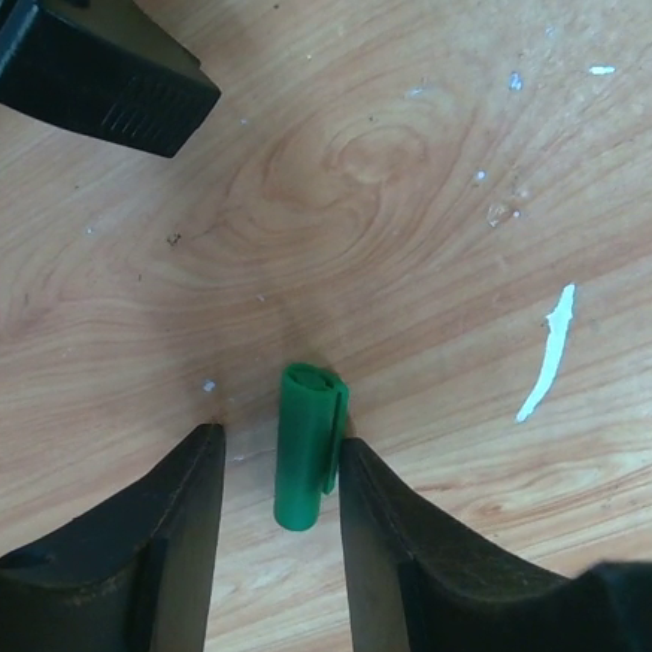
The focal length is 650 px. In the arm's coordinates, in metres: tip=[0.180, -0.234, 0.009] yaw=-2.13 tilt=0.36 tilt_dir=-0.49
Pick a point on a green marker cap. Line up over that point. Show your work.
Green marker cap: pixel (311, 388)
Where the gripper would land: (278, 444)
Offset right in the image ~ 0.007 m
Offset up in the image ~ 0.019 m
Image right, in the arm's axes = (cos(yaw), sin(yaw)) = (cos(-2.13), sin(-2.13)) = (-0.531, -0.848)
Image up, in the arm's axes = (-sin(yaw), cos(yaw)) = (0.848, -0.531)
Move = offset right * image right + offset up * image up = 0.007 * (-0.531, -0.848) + 0.019 * (0.848, -0.531) = (0.012, -0.016) m
Target = tip + move = (0.180, -0.234) + (0.012, -0.016) = (0.192, -0.250) m
Distance to move = sqrt(0.012**2 + (-0.016)**2) = 0.02000 m
Lined up before the move (within 0.02 m)? 0.02000 >= 0.02, so no
